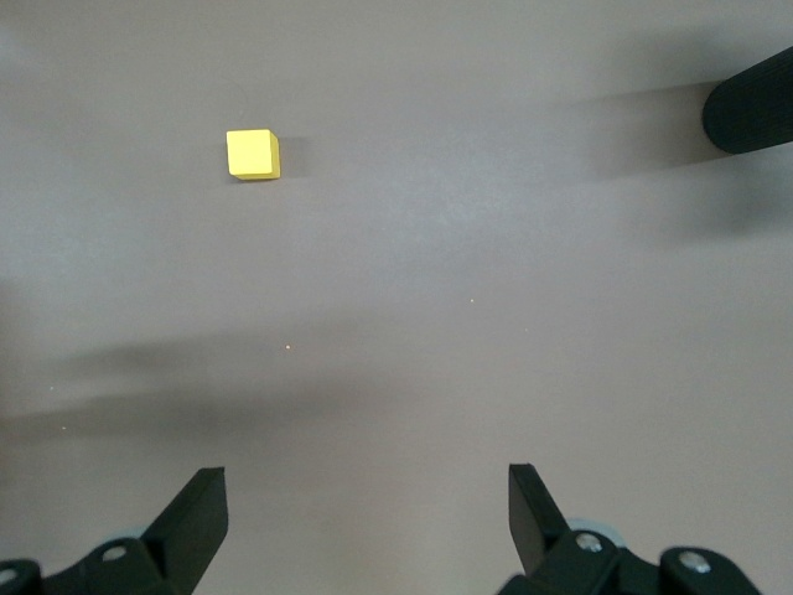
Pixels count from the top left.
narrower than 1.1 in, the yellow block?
no
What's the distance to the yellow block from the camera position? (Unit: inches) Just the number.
21.5
